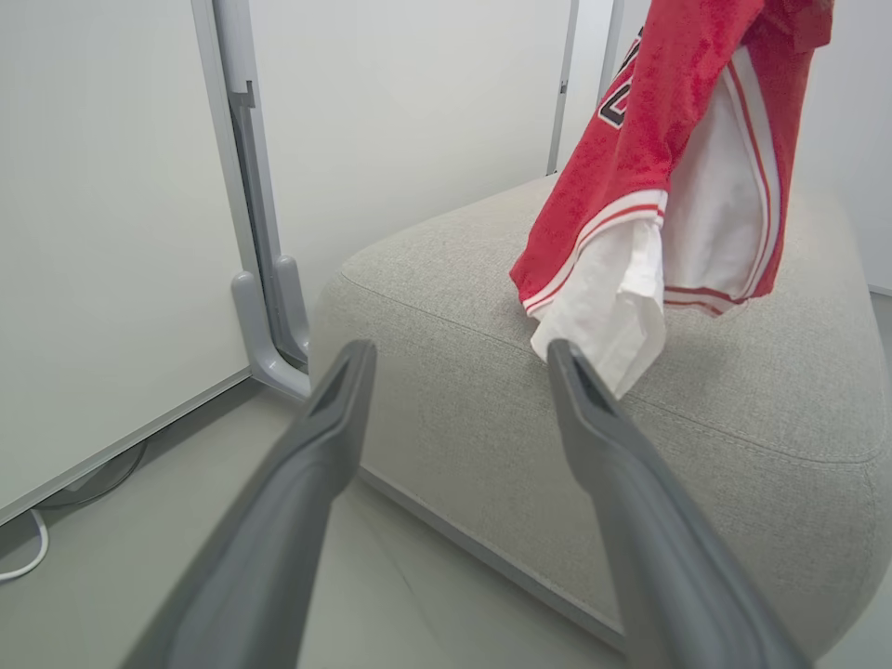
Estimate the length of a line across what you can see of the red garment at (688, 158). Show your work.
True span ≈ 12.3 cm
Edge pixels: (584, 135), (789, 181)
Span in the image = √((789 − 584)² + (181 − 135)²) = 210 px
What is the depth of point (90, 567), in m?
0.523
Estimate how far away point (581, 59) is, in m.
1.331
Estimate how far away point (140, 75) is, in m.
0.493
